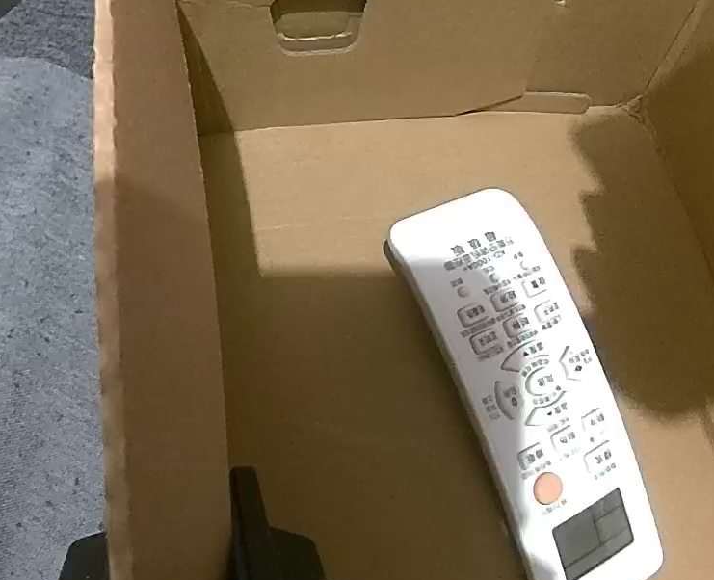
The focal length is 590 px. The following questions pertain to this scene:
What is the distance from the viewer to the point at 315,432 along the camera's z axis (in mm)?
174

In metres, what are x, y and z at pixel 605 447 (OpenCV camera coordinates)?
(0.078, 0.044, 0.166)

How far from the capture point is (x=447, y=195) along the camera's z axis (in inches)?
8.47

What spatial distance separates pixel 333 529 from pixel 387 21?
15.8cm

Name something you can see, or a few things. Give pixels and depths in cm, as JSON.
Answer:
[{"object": "white remote control", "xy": [522, 401], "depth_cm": 16.5}, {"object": "open cardboard box", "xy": [165, 264], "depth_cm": 9.0}]

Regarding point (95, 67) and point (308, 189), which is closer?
point (95, 67)

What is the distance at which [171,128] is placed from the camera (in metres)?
0.112

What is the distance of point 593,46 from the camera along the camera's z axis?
209 mm

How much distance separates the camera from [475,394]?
0.164 metres

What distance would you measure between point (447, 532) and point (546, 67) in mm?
171

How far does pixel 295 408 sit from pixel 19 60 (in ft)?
0.651

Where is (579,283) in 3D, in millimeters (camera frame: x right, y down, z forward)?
(83, -3, 209)

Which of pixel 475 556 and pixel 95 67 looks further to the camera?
pixel 475 556

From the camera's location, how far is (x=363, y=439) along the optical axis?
0.175 m

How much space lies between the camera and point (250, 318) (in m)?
0.184

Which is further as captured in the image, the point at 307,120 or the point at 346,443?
the point at 307,120

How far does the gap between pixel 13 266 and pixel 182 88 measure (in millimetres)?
100

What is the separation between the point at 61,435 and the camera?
0.524ft
